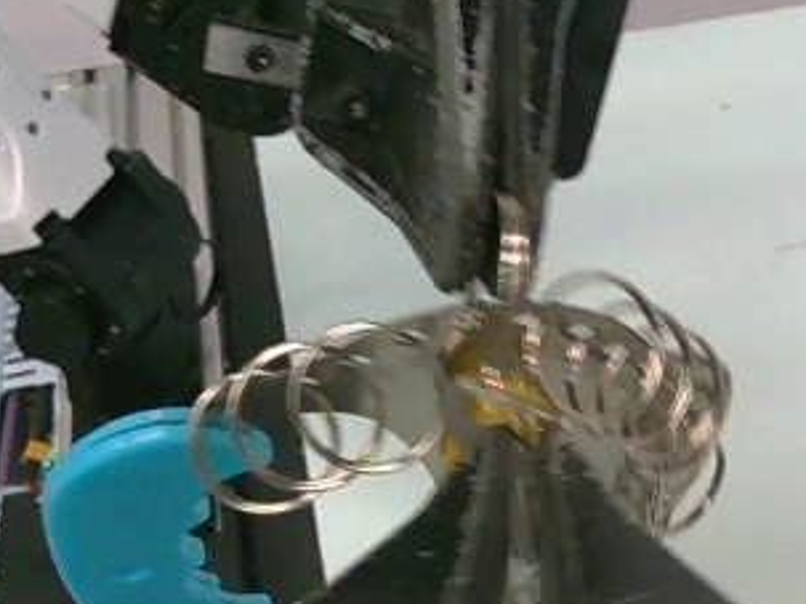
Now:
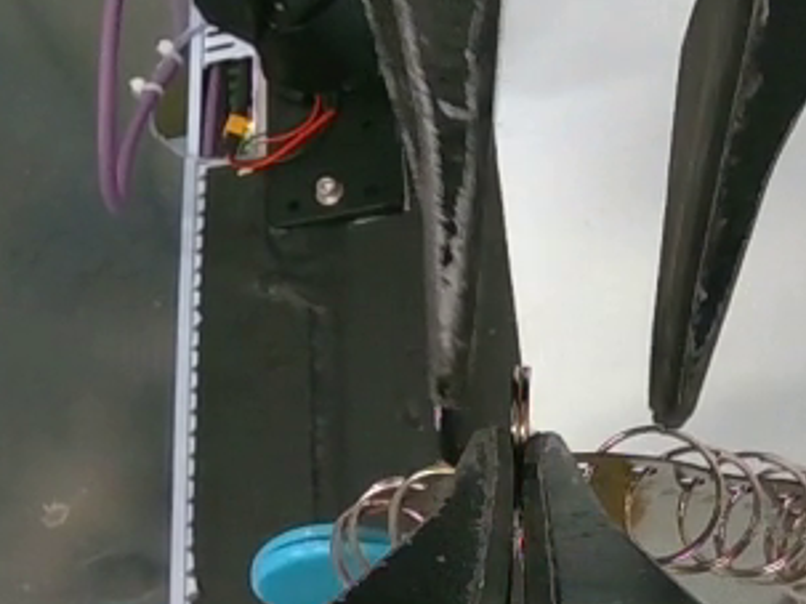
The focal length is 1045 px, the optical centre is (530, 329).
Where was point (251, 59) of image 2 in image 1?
[53, 385]
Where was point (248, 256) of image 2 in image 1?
[45, 589]
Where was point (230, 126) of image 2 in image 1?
[29, 452]
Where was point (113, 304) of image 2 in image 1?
out of view
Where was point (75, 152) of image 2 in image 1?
out of view
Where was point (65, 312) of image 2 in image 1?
out of view
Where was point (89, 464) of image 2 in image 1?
out of view
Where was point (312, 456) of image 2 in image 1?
out of view
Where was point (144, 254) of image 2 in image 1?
out of view
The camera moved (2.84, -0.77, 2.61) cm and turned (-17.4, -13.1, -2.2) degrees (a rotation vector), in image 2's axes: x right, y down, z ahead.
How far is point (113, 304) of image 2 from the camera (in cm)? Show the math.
In image 1: out of view, so can't triangulate
Estimated depth ≈ 53.2 cm
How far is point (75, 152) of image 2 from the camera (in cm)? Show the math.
In image 1: out of view, so can't triangulate
Estimated depth ≈ 57.6 cm
